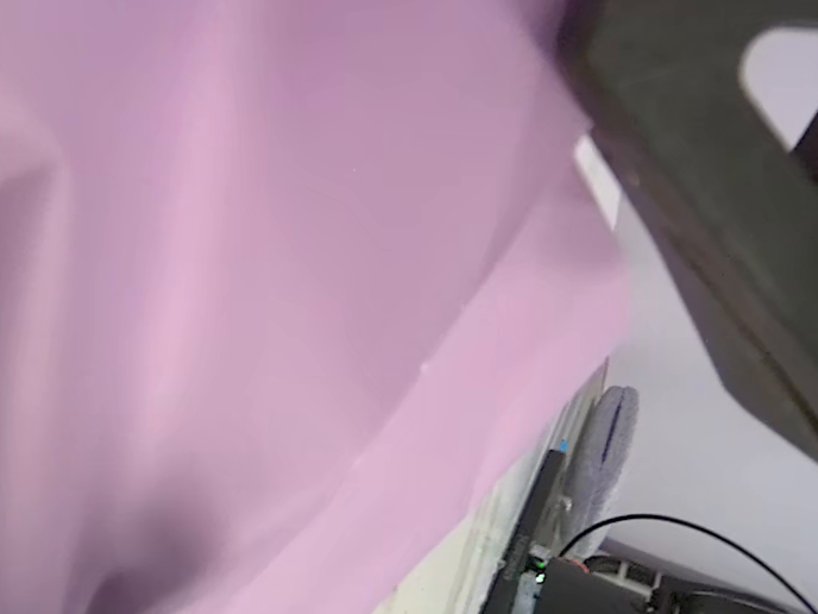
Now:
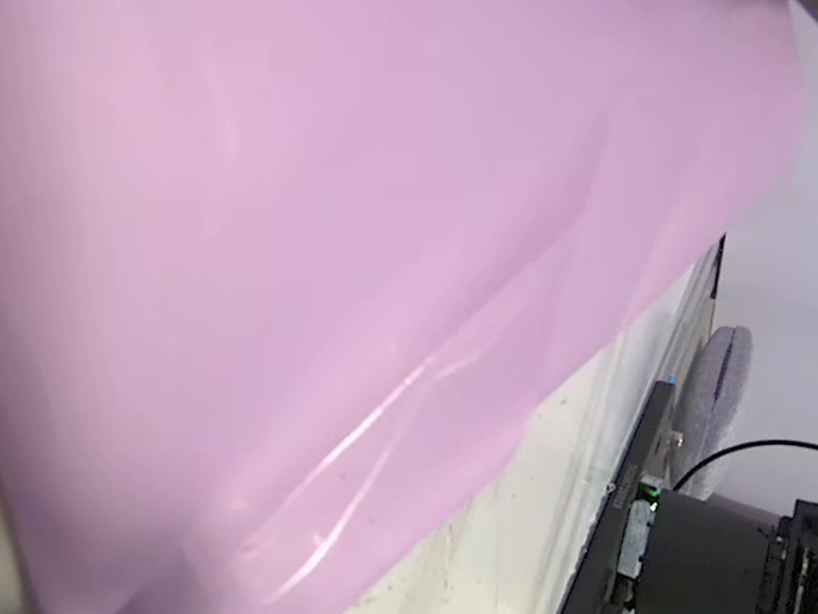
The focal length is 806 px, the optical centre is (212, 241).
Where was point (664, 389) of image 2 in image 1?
[555, 457]
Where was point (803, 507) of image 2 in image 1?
[670, 583]
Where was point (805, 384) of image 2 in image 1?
[687, 441]
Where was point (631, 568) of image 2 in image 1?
out of view
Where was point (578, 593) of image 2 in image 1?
out of view
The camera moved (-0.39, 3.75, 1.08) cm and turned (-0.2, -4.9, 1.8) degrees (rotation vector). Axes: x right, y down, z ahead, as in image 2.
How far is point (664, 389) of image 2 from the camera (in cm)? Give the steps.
Match in image 1: (555, 457)
Lens distortion: small, but non-square pixels can throw off triangulation
Depth ~ 47.0 cm
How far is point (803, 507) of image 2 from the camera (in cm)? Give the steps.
Match in image 1: (670, 583)
Lens distortion: small, but non-square pixels can throw off triangulation
Depth ~ 38.7 cm
